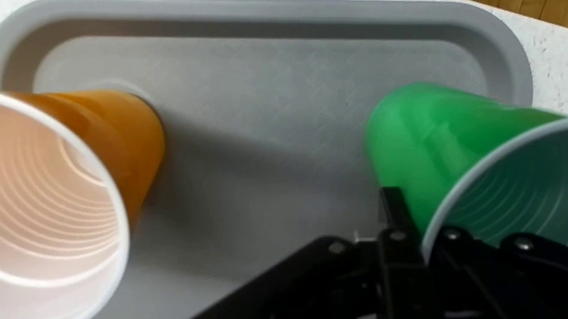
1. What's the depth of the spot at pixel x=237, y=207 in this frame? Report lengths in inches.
Around 11.0 inches
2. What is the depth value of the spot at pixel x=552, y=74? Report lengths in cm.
Around 25.8 centimetres
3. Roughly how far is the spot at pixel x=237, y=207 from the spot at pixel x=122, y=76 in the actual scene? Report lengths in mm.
Around 101 millimetres
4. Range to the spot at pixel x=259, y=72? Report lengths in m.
Around 0.254 metres
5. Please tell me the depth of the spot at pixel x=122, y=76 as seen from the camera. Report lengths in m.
Around 0.254 metres
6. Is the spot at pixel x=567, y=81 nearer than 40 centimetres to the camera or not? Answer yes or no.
Yes
